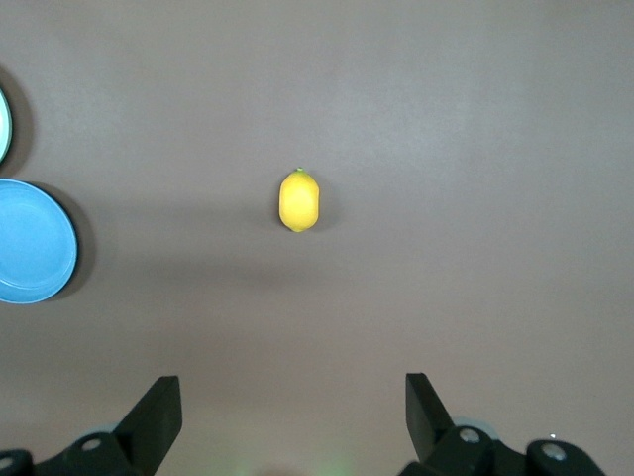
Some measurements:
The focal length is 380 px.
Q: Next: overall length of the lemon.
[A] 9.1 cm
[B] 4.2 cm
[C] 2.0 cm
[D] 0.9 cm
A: [A]
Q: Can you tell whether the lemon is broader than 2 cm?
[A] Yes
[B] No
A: [A]
